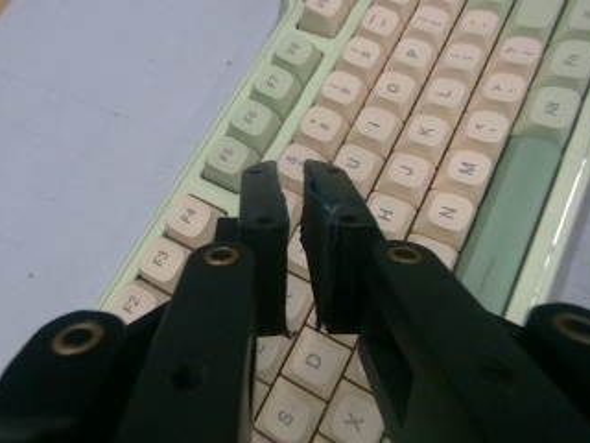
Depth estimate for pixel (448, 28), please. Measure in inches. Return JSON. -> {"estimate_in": 6.9}
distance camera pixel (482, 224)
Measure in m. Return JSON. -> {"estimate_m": 0.142}
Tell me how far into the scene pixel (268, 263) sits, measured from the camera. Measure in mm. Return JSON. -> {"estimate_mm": 85}
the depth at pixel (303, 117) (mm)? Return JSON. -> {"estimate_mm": 163}
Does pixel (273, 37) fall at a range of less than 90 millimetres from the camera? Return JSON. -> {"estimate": false}
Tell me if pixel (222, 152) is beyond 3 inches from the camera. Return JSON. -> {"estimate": true}
